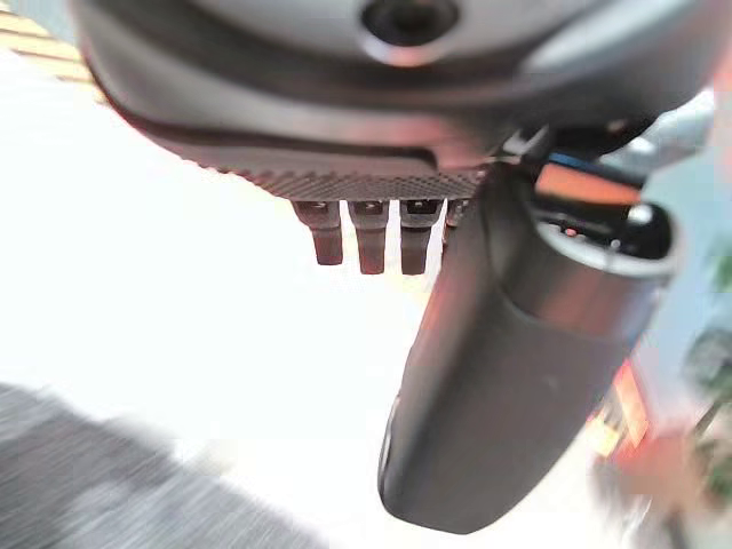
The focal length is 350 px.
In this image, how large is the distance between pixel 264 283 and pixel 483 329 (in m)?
0.565

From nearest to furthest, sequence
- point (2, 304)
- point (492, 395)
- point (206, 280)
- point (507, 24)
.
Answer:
point (507, 24) → point (492, 395) → point (2, 304) → point (206, 280)

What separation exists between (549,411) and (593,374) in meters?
0.011

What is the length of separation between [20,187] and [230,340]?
1.030ft

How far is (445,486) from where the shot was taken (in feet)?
0.273

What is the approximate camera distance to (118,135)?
52.6 centimetres

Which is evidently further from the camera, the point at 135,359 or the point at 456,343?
the point at 135,359

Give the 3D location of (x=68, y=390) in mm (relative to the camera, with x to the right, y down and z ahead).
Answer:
(-343, 111, 375)

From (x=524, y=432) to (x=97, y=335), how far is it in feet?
1.652

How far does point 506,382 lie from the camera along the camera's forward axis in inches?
2.48

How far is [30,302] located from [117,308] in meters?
0.080

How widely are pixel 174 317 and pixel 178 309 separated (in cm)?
1.3

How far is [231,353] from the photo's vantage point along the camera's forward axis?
1.643ft

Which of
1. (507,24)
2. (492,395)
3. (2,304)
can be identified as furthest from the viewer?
(2,304)

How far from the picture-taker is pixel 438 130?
0.051 m

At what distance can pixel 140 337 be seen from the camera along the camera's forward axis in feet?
1.436

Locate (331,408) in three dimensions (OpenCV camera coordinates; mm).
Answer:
(-85, 198, 569)

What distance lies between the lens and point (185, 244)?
523mm

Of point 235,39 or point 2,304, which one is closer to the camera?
point 235,39

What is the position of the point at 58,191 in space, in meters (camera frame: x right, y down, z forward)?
(-0.420, -0.126, 0.446)

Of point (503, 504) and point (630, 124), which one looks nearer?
point (630, 124)

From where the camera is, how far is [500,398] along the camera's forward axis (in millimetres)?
65

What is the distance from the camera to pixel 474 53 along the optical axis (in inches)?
1.66
